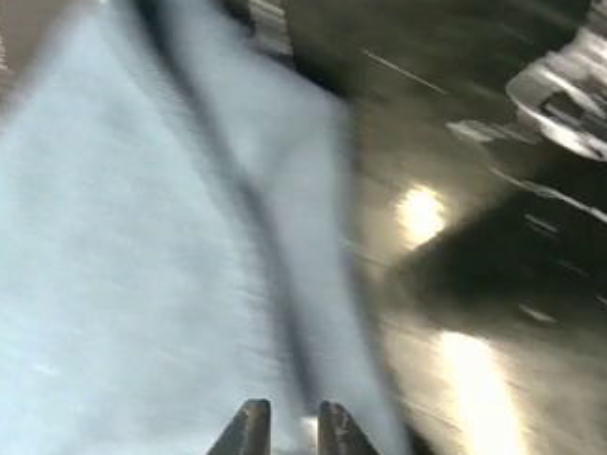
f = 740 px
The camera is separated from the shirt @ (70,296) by 21.6 centimeters.
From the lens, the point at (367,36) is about 14.9 centimeters away.
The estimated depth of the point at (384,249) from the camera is 16.2 centimeters.
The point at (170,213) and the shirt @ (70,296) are 5.1 centimeters apart.
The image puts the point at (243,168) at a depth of 17.3 centimeters.
